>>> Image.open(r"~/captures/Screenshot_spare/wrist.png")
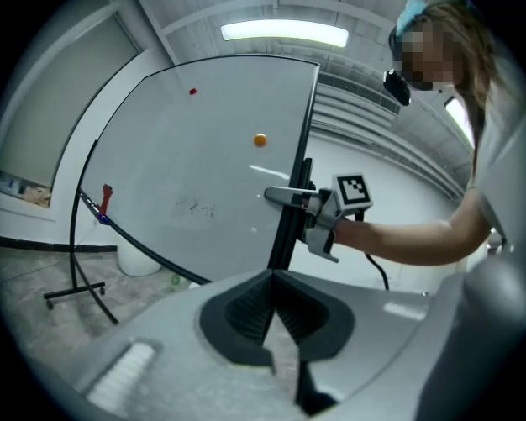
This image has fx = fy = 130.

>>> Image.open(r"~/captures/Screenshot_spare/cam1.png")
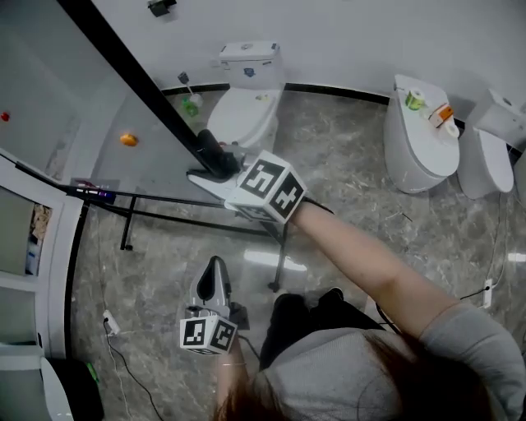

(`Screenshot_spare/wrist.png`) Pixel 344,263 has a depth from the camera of 1.31 meters.
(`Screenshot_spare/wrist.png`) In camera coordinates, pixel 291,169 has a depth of 0.25 meters.
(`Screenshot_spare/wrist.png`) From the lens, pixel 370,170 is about 1.46 meters away.
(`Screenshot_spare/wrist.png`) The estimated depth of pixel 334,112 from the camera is 1.15 meters.
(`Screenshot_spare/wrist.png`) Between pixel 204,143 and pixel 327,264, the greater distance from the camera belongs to pixel 327,264.
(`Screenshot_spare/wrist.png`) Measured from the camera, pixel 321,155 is 1.56 meters away.
